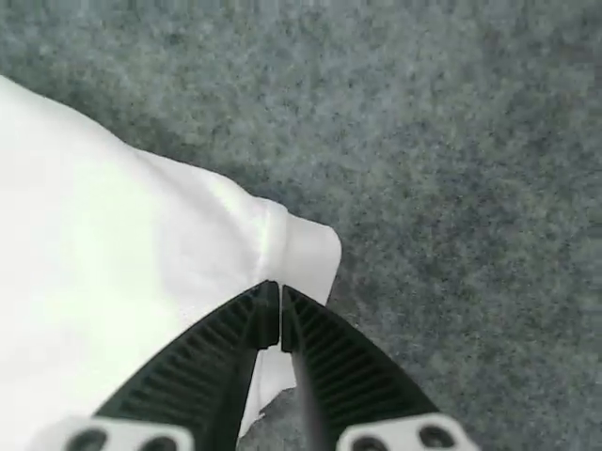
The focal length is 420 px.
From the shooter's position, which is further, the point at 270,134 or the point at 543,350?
the point at 543,350

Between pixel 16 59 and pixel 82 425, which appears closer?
pixel 82 425

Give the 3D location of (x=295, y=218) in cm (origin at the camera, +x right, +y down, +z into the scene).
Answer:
(-0.5, -0.2, 13.8)

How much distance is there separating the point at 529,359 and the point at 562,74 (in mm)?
103

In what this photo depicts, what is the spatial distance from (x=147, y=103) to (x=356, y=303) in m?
0.096

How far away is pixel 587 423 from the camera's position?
17.1cm

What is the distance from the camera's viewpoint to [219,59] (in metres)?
0.130

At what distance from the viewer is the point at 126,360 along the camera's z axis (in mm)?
139

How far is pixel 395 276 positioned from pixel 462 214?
32 millimetres

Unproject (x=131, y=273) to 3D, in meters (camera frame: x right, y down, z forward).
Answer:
(-0.056, 0.015, 0.133)

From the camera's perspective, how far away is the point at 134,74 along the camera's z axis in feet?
0.424

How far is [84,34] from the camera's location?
0.412 feet

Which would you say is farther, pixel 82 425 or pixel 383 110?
pixel 383 110

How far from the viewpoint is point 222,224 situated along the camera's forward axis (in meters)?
0.132

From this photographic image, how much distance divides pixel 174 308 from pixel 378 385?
7.5 cm

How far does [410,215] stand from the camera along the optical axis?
0.479 ft

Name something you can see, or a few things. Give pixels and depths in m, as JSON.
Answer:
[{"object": "white shirt", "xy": [142, 272], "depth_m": 0.133}]

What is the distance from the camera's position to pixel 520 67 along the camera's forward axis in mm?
138
